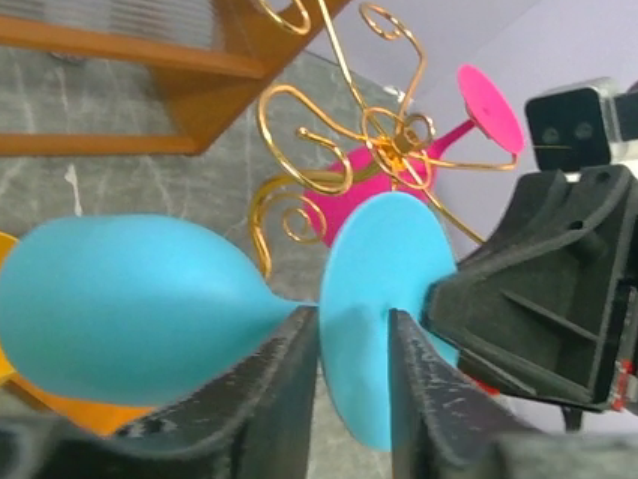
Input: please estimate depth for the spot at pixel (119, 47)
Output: Maybe 47.0 cm.
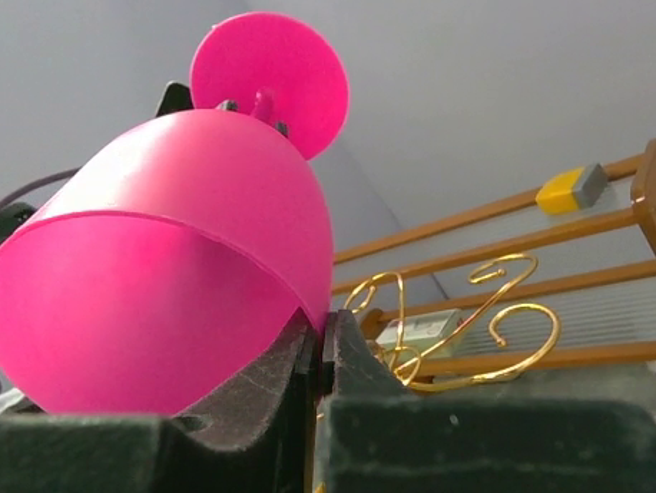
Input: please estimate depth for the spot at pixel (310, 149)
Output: Maybe 27.9 cm.
